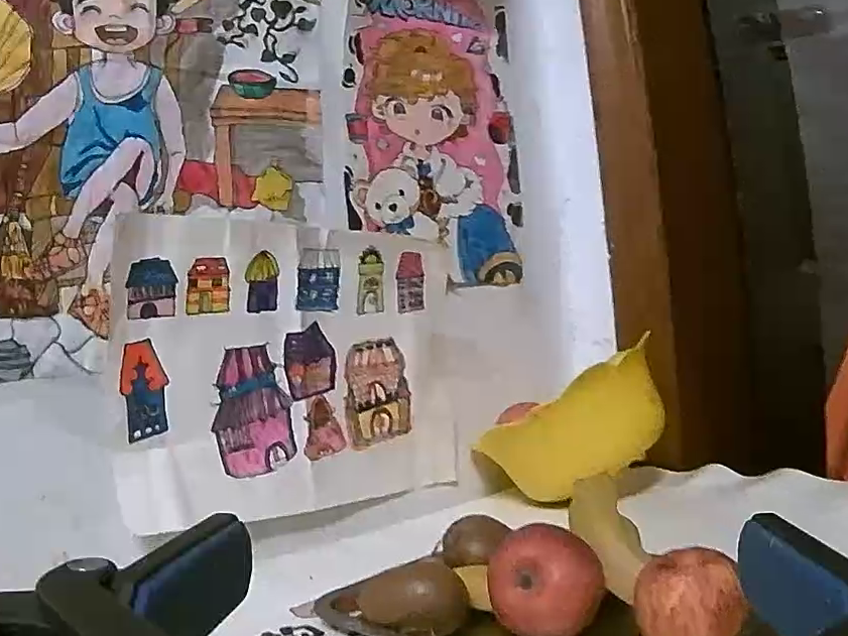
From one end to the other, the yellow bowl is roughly seventeen centimetres.
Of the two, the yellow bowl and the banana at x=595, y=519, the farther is the yellow bowl.
